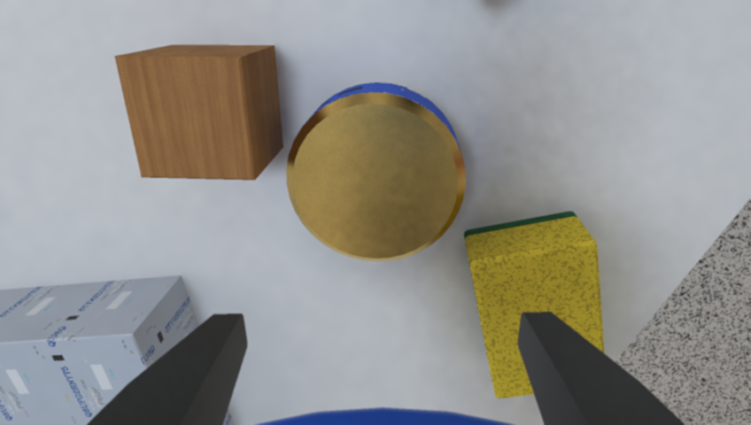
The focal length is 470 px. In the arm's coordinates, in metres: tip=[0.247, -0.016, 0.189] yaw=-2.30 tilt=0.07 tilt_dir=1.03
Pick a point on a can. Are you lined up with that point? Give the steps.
Can: pixel (376, 173)
Spot straight below the gripper: (397, 162)
Gap right in the image ~ -0.010 m
Gap up in the image ~ -0.006 m
Image right, in the arm's axes = (cos(yaw), sin(yaw)) = (cos(-2.30), sin(-2.30)) = (-0.666, -0.746)
Image up, in the arm's axes = (-sin(yaw), cos(yaw)) = (0.746, -0.666)
Move = gap right * image right + gap up * image up = -0.010 * (-0.666, -0.746) + (-0.006) * (0.746, -0.666) = (0.002, 0.011) m
Target = tip + move = (0.247, -0.016) + (0.002, 0.011) = (0.249, -0.005) m
Distance to move = sqrt(0.002**2 + 0.011**2) = 0.011 m
Lined up (within 0.02 m)? 0.011 < 0.02, so yes
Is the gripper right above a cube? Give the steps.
Cube: pixel (203, 110)
Spot straight below the gripper: (397, 162)
Gap right in the image ~ -0.080 m
Gap up in the image ~ 0.026 m
Image right, in the arm's axes = (cos(yaw), sin(yaw)) = (cos(-2.30), sin(-2.30)) = (-0.666, -0.746)
Image up, in the arm's axes = (-sin(yaw), cos(yaw)) = (0.746, -0.666)
Move = gap right * image right + gap up * image up = -0.080 * (-0.666, -0.746) + 0.026 * (0.746, -0.666) = (0.073, 0.042) m
Target = tip + move = (0.247, -0.016) + (0.073, 0.042) = (0.320, 0.026) m
Distance to move = sqrt(0.073**2 + 0.042**2) = 0.084 m
Lined up (within 0.02 m)? 0.084 >= 0.02, so no
